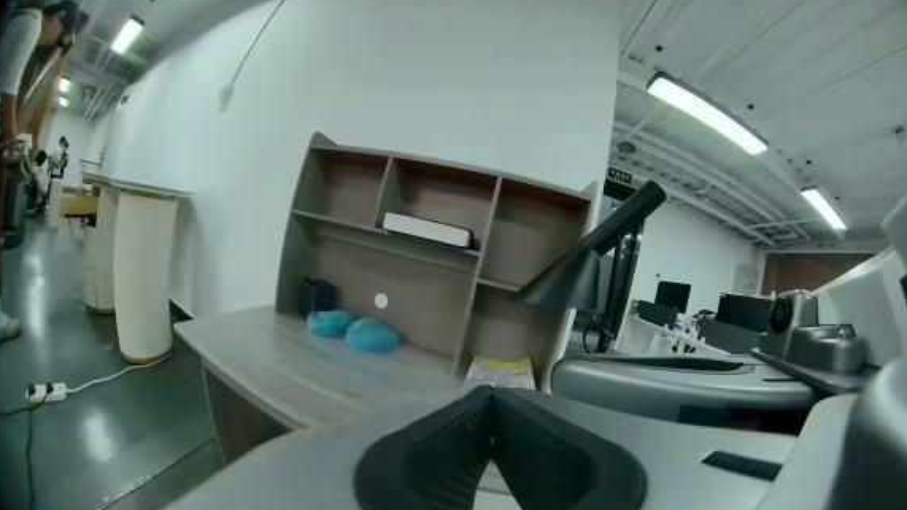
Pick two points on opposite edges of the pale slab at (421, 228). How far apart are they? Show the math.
True size ≈ 23.2 cm
Edges: (384, 219), (475, 241)
Size in pixels = √((475 - 384)² + (241 - 219)²) = 94 px
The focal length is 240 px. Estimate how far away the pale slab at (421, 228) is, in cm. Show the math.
Depth = focal length · true size / size in pixels = 240 · 23.2 / 94 = 59.2 cm
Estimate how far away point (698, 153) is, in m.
2.08
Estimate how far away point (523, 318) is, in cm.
72.9
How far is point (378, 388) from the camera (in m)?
0.46
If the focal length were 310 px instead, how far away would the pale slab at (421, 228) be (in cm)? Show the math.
Depth = focal length · true size / size in pixels = 310 · 23.2 / 94 = 76.5 cm
